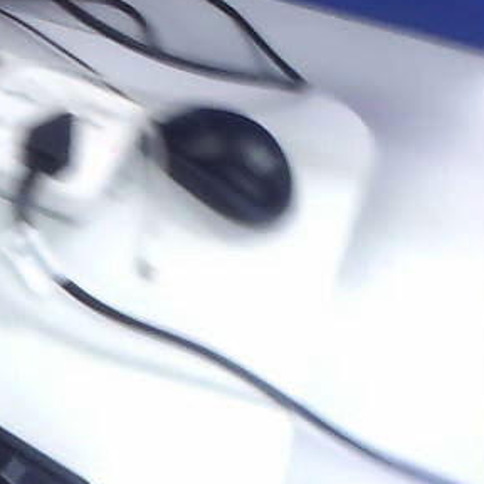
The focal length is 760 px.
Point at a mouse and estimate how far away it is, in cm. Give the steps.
Position in the image: (219, 163)
Endpoints: (166, 116), (289, 206)
Span in the image = √((289 - 166)² + (206 - 116)²) = 152 px
Physical span ≈ 10.1 cm
Distance = focal length × physical span / span in the image = 760 × 10.1 / 152 = 50.5 cm
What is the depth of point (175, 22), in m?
0.617
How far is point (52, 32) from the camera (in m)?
0.569
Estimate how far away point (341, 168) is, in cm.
51.6
